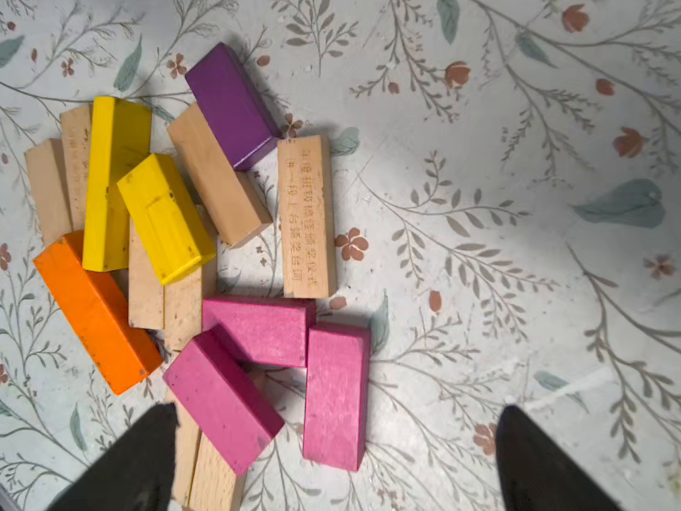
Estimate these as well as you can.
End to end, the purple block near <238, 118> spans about 6 centimeters.
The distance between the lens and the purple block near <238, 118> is 21 centimeters.
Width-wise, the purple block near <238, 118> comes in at 3 centimeters.
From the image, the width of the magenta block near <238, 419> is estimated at 3 centimeters.
